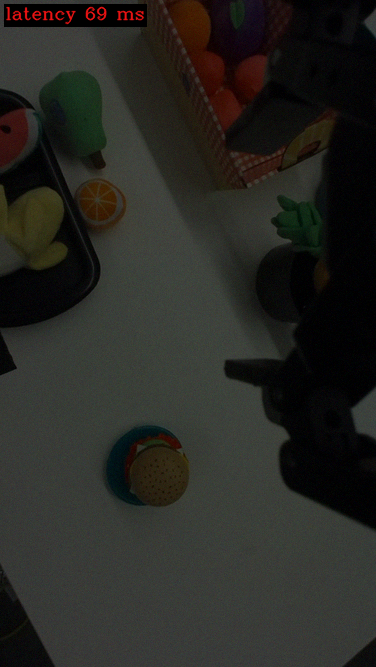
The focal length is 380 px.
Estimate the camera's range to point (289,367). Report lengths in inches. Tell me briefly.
The z-distance from the camera to point (289,367) is 4.3 in.
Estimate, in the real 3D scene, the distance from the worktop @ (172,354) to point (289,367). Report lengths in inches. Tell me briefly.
The distance of the worktop @ (172,354) from point (289,367) is about 15.4 in.
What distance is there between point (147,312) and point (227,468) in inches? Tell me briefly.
From point (147,312) to point (227,468) it is 9.3 in.
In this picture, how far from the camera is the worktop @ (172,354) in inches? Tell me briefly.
The estimated depth of the worktop @ (172,354) from the camera is 19.5 in.
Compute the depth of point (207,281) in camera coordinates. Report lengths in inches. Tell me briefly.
Measured from the camera, point (207,281) is 20.3 in away.
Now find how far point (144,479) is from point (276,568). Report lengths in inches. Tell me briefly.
The actual distance between point (276,568) and point (144,479) is close to 10.6 in.
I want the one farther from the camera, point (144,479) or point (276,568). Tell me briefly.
Between point (144,479) and point (276,568), the one lying at greater depth is point (276,568).
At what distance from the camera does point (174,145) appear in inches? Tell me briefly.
The camera is separated from point (174,145) by 19.8 in.
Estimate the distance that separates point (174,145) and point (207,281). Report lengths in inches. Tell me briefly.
The direct distance between point (174,145) and point (207,281) works out to 7.2 in.
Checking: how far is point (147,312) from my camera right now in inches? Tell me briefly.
From the lens, point (147,312) is about 19.2 in away.
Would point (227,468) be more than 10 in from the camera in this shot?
Yes
